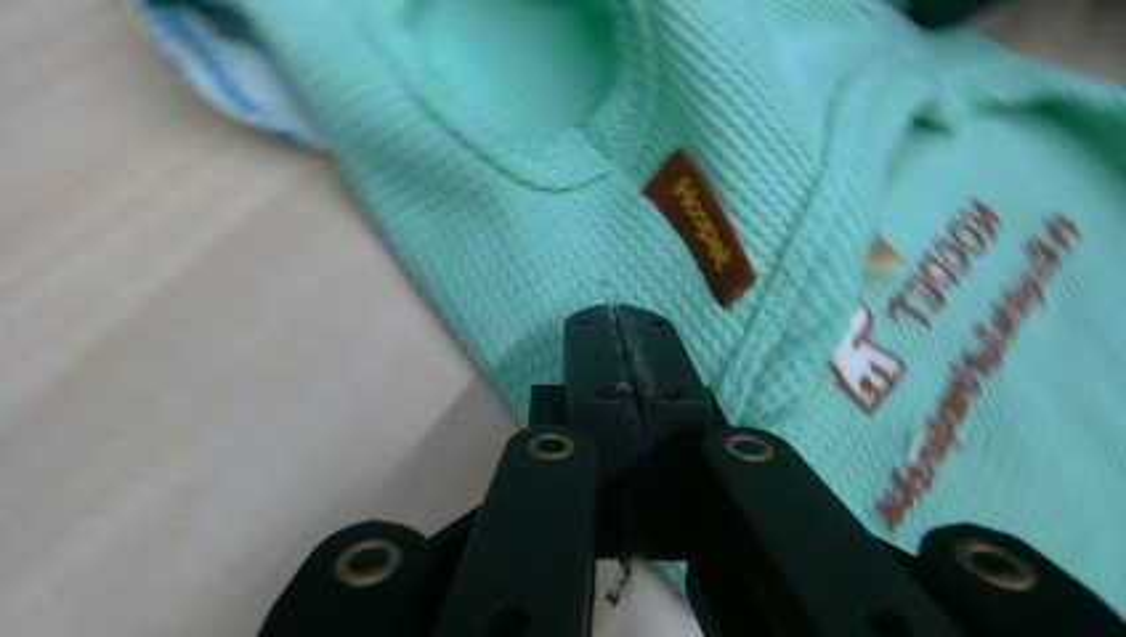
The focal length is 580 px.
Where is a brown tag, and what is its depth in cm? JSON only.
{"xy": [678, 192], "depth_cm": 10.6}
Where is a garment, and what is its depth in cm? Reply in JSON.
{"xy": [869, 128], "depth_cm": 13.0}
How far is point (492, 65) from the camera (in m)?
0.12
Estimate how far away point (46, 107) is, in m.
0.12
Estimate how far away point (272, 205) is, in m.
0.12
